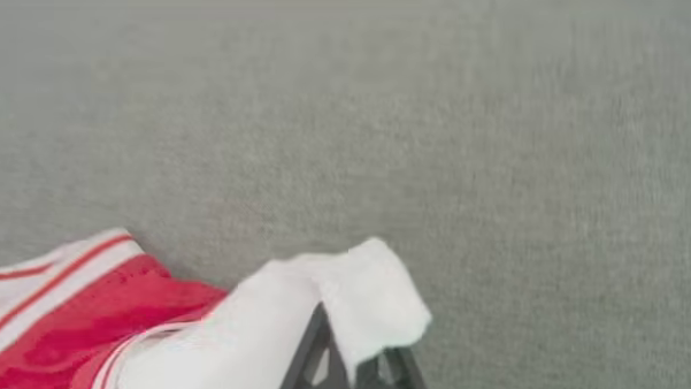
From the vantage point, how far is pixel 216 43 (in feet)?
0.94

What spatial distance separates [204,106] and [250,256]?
81 mm

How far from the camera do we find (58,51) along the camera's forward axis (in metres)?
0.31

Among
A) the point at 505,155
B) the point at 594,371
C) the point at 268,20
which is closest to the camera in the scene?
the point at 594,371

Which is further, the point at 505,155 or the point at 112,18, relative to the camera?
the point at 112,18

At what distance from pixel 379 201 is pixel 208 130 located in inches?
3.46

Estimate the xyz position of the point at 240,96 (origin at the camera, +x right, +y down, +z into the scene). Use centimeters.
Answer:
(-4.8, -4.5, 26.7)

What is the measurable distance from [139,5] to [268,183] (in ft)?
0.47

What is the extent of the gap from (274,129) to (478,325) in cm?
12.1

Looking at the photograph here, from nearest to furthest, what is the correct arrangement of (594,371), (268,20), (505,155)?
(594,371)
(505,155)
(268,20)

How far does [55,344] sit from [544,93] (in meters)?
0.21

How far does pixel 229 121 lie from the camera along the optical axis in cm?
26.1

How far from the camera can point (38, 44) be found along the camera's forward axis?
31.3cm

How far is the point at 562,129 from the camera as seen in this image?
0.23m

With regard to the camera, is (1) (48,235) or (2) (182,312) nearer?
(2) (182,312)

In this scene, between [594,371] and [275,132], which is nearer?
[594,371]

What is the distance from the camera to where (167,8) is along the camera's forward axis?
1.005 feet

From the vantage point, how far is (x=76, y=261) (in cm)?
21.6

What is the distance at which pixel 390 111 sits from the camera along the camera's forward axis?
249mm

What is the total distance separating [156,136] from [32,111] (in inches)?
2.99

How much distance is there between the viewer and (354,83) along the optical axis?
10.19 inches

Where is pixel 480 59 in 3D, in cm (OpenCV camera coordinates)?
(5.9, -5.9, 25.4)

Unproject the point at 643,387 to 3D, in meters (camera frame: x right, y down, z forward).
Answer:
(0.098, 0.064, 0.187)
